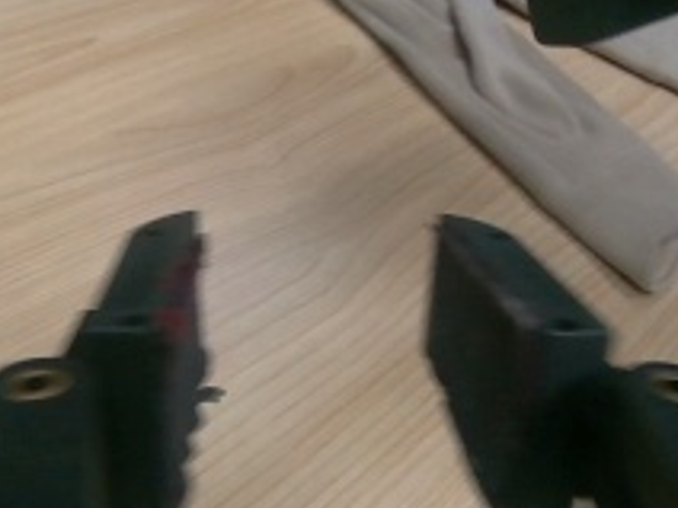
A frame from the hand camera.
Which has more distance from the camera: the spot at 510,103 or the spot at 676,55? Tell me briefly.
The spot at 676,55, by depth.
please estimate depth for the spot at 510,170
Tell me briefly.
Looks like 343 mm.
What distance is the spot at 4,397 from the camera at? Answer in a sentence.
The camera is 64 mm from the spot at 4,397.
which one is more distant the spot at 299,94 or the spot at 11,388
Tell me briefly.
Probably the spot at 299,94.
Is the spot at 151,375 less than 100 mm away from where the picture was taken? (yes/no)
yes
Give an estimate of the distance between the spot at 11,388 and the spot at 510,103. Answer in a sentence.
They're about 322 mm apart.
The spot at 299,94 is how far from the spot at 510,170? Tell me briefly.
107 mm
